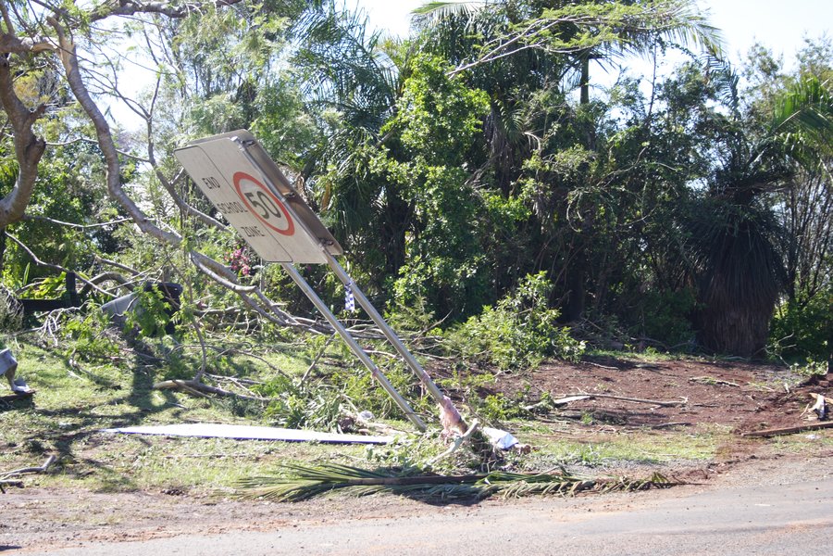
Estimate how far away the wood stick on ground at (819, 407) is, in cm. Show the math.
Opposite edges: (819, 394), (819, 420)
Physical size ~ 28.7 cm
Size in pixels = 420 - 394 = 26 px
Focal length ~ 810 px
Distance = focal length * physical size / size in pixels = 810 * 28.7 / 26 = 894.1 cm
